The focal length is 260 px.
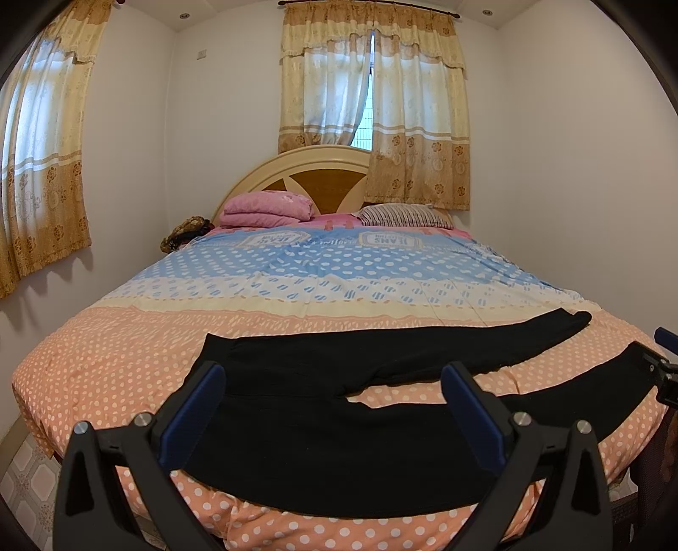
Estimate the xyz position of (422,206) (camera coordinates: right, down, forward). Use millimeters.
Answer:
(644, -593, 1691)

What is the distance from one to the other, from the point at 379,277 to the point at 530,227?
67.26 inches

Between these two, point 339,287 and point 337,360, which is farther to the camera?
point 339,287

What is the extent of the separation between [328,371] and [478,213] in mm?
2024

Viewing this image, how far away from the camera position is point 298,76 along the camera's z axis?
57.02 inches

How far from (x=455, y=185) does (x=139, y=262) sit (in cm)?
250.5

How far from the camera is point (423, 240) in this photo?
1.192 metres

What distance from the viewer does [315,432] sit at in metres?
0.259

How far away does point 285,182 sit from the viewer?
5.838ft

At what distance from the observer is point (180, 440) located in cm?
6.4

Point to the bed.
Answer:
(106, 364)

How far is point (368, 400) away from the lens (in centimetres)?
31.0

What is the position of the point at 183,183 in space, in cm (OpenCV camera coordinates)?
(-126.2, -90.3, 181.0)

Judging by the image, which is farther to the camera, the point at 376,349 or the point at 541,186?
the point at 541,186

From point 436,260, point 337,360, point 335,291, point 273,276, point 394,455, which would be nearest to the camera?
point 394,455

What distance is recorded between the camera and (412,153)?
1626mm

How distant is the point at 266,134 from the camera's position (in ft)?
5.516

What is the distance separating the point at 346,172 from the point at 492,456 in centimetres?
190.9
